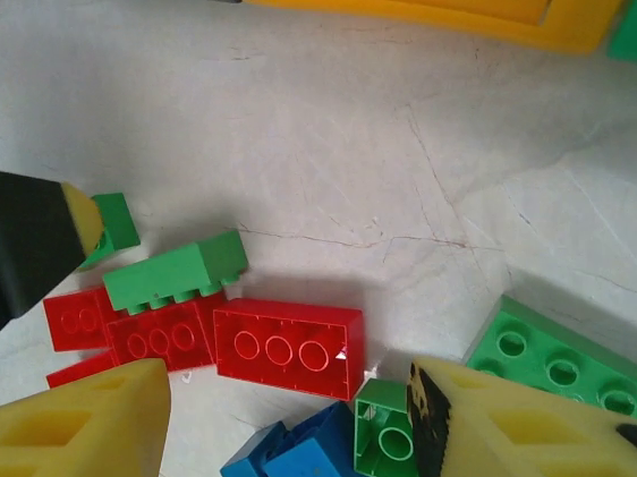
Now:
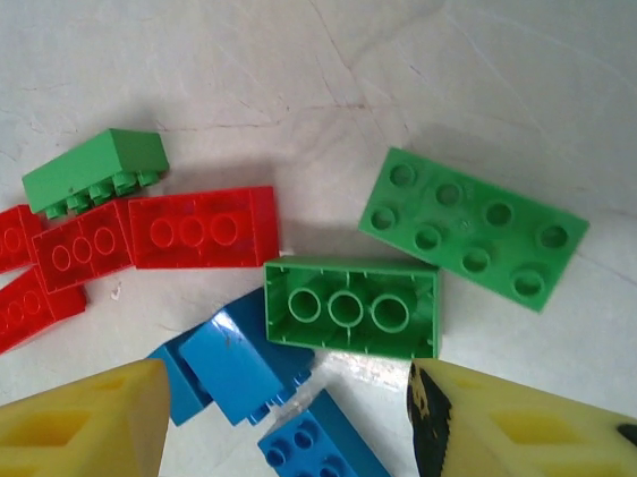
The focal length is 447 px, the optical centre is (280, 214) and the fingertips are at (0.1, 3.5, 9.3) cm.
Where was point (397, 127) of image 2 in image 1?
[500, 272]
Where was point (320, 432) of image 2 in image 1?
out of view
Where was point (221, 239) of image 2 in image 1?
[310, 364]
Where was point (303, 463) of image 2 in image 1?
out of view
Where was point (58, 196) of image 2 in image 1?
[142, 299]
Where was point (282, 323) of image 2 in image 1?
[369, 452]
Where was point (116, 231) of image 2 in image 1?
[195, 330]
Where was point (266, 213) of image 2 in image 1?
[357, 342]
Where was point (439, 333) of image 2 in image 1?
out of view
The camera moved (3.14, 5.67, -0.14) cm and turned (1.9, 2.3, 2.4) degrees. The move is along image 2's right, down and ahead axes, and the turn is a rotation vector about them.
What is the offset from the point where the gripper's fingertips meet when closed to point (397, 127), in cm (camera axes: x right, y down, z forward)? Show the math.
Match in image 1: (500, 272)
Lens distortion: small
Corrected for the turn = (500, 272) rotated by (-1.9, -2.3, -2.4) degrees = (482, 277)
Parallax in y = 277 - 127 = 150 px
Pixels from centre = 277 - 214 = 63 px
Depth = (focal length × move down - pixels from centre × move ahead) / parallax = (447 × 5.67 - 63 × (-0.14)) / 150 = (2534.49 - (-8.82)) / 150 = 2543.31 / 150 = 17.0 cm
Right of the camera = (x - centre x) × depth / focal length = (397 - 280) × 17.0 / 447 = 4.4 cm
Down from the camera = (y - centre y) × depth / focal length = (127 - 214) × 17.0 / 447 = -3.3 cm
Offset = (right, down, depth) - fingertips = (4.4, -3.3, 17.0) - (0.1, 3.5, 9.3) = (4.3, -6.8, 7.7) cm
Is that point where the fingertips would close? no
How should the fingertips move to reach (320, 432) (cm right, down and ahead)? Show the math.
Match in image 1: out of view, so can't triangulate
Depth by eye ≈ 17.2 cm
Right of the camera = (x - centre x) × depth / focal length = (320 - 280) × 17.2 / 447 = 1.5 cm
Down from the camera = (y - centre y) × depth / focal length = (432 - 214) × 17.2 / 447 = 8.4 cm
Offset = (right, down, depth) - fingertips = (1.5, 8.4, 17.2) - (0.1, 3.5, 9.3) = (1.4, 4.9, 7.9) cm
Is that point where the fingertips would close? no
